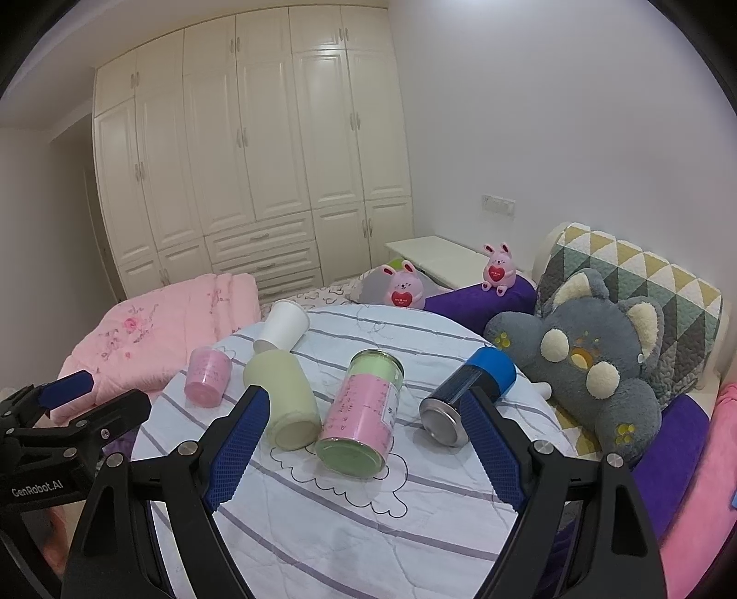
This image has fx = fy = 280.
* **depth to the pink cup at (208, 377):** 340mm
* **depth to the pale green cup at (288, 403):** 274mm
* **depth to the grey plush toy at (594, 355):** 537mm
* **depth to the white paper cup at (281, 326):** 427mm
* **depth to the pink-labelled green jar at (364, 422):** 241mm
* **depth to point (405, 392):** 350mm
